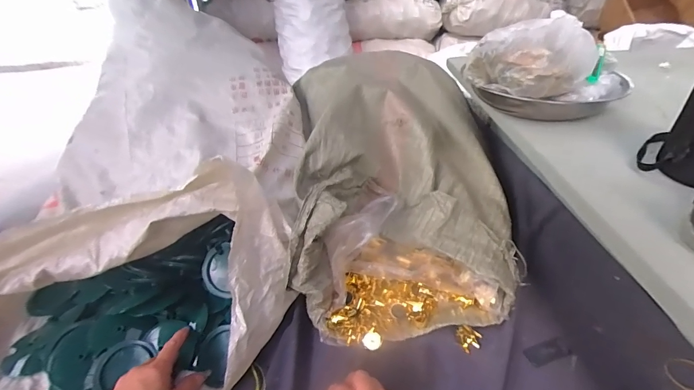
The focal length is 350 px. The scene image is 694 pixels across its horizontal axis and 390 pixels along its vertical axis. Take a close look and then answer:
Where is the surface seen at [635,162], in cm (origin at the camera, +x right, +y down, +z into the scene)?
(38.5, -4.4, 46.5)

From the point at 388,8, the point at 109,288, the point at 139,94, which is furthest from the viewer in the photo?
the point at 388,8

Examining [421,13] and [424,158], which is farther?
[421,13]

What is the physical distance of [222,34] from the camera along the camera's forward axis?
818mm

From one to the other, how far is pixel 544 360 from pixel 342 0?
2303mm

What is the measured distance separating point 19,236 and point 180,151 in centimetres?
29.6

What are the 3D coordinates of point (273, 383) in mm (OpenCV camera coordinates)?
(-92, 237, 437)

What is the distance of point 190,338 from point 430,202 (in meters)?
0.392

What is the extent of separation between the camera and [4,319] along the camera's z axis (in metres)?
0.544

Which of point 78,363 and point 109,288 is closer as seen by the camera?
point 78,363

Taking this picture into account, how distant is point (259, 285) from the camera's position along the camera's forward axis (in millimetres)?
465

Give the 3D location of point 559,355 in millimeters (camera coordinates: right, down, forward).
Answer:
(274, 208, 450)

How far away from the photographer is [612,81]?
53.5cm

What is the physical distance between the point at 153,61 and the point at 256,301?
63.1 centimetres

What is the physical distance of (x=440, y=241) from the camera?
50.3 cm

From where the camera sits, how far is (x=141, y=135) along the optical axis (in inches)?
27.92

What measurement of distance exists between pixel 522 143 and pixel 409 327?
0.333 m

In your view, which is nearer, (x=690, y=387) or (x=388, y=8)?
(x=690, y=387)

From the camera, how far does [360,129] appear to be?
1.960 ft

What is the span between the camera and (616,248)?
0.369 metres

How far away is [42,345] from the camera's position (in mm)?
475

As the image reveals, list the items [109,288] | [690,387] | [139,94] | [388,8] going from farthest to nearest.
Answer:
1. [388,8]
2. [139,94]
3. [109,288]
4. [690,387]

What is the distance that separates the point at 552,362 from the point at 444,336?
133 millimetres
